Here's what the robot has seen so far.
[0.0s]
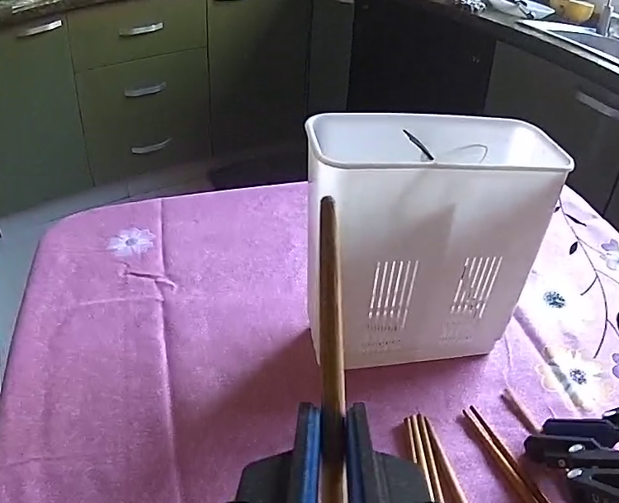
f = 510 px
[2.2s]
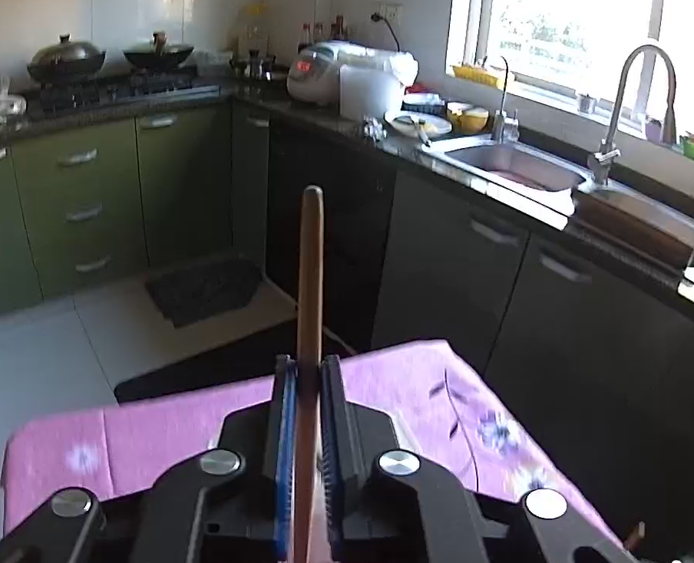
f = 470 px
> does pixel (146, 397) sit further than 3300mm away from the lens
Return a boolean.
false
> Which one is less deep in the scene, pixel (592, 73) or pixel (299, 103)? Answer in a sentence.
The nearer to the camera, of pixel (592, 73) and pixel (299, 103), is pixel (592, 73).
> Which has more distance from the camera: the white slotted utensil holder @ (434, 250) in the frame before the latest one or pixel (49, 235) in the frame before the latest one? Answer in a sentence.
As for pixel (49, 235) in the frame before the latest one and the white slotted utensil holder @ (434, 250) in the frame before the latest one, the farther away is pixel (49, 235) in the frame before the latest one.
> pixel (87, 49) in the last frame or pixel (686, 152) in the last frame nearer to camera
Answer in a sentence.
Weighing pixel (87, 49) in the last frame against pixel (686, 152) in the last frame for camera distance, the nearer is pixel (686, 152) in the last frame.
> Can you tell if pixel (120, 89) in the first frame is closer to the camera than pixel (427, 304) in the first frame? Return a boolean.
false
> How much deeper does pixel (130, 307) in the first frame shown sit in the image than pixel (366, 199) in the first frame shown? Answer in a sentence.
Pixel (130, 307) in the first frame shown is more remote from the camera than pixel (366, 199) in the first frame shown by 131mm.
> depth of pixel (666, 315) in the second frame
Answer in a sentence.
The camera is separated from pixel (666, 315) in the second frame by 746mm.
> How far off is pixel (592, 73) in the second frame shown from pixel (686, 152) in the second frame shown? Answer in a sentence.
A straight line from pixel (686, 152) in the second frame shown to pixel (592, 73) in the second frame shown would be 435mm long.
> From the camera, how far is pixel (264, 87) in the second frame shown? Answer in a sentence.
Measured from the camera, pixel (264, 87) in the second frame shown is 1762mm away.
